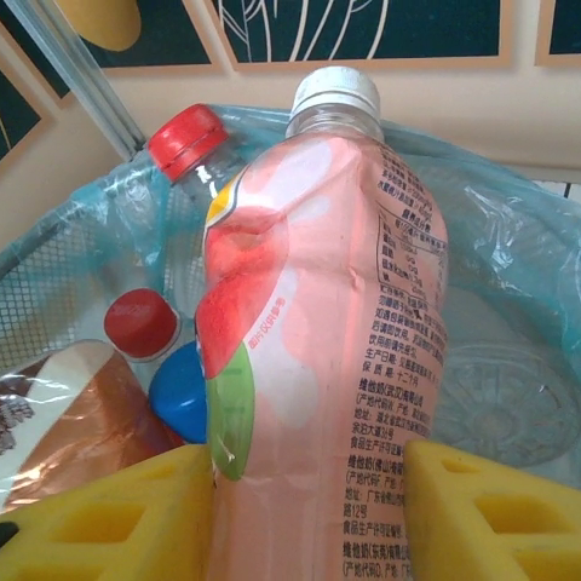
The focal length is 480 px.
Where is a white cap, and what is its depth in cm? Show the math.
Location: (346, 85)
Opposite edges: (297, 91), (378, 93)
Apparent span = √((378 - 297)² + (93 - 91)²) = 81 px
Real span ≈ 2.7 cm
Depth = focal length × real span / apparent span = 480 × 2.7 / 81 = 16.0 cm
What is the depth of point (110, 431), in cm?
12.5
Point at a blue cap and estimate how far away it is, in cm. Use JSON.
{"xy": [177, 390], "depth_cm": 13.8}
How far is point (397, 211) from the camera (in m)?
0.115
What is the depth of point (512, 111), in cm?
48.6
